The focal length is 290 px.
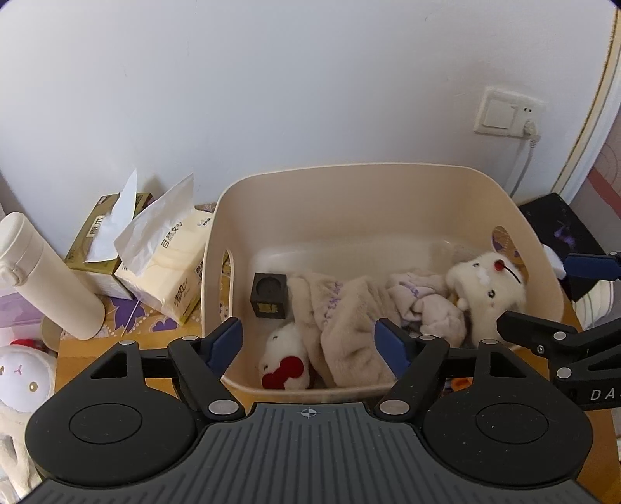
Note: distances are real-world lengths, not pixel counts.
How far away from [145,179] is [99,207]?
0.082 meters

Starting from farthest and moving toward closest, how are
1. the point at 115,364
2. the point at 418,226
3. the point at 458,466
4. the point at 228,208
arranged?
the point at 418,226 > the point at 228,208 > the point at 115,364 > the point at 458,466

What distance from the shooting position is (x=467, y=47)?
29.0 cm

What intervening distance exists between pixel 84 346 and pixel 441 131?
0.615 meters

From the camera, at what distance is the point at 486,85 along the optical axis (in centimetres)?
34.3

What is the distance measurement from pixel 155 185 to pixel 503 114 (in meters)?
0.589

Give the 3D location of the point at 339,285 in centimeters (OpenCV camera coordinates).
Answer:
(2.3, 2.5, 25.5)

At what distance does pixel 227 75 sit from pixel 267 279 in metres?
0.243

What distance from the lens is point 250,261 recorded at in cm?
33.2

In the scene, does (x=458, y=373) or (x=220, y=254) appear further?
(x=220, y=254)

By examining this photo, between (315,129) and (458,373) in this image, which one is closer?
(458,373)

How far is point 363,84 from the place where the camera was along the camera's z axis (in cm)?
32.7

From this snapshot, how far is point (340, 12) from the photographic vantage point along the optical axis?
24.1 centimetres

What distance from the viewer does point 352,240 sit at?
0.364 meters

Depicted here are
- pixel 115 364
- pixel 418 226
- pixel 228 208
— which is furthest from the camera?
pixel 418 226

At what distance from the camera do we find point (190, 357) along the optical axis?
82 mm

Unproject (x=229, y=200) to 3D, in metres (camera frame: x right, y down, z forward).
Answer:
(-0.080, -0.055, 0.264)

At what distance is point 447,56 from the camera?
301mm

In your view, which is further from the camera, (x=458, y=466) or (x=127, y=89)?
(x=127, y=89)

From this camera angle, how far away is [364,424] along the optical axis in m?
0.056

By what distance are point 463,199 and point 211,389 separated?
345 mm

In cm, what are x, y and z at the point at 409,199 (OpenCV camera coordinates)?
(11.3, -6.9, 32.2)

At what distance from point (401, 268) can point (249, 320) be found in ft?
0.635
